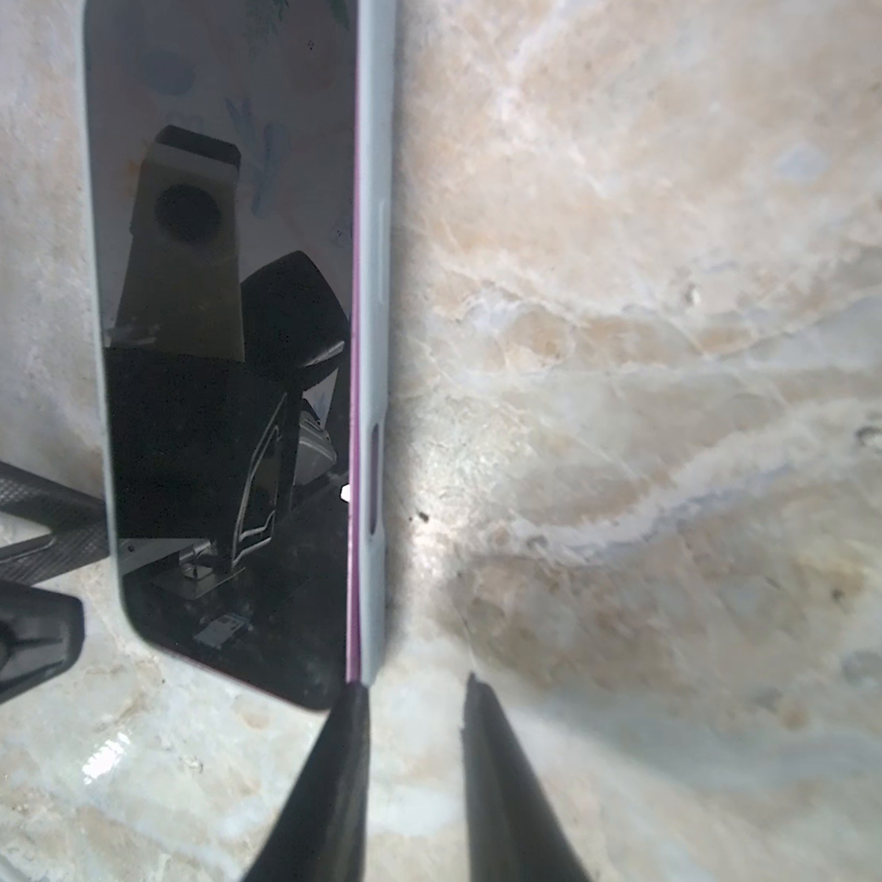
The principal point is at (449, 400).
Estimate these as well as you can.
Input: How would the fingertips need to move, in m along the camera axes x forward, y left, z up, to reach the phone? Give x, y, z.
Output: (0.018, 0.040, 0.079)
